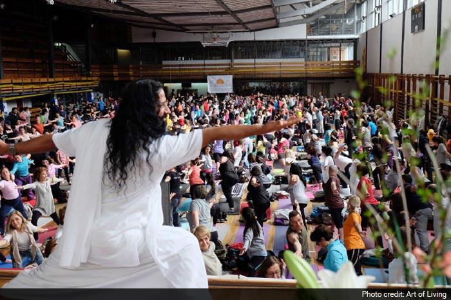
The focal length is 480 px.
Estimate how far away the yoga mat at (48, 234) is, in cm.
775.0
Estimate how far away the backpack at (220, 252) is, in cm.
628.5
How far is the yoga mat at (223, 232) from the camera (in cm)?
791.8
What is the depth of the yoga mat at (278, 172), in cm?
1239.1
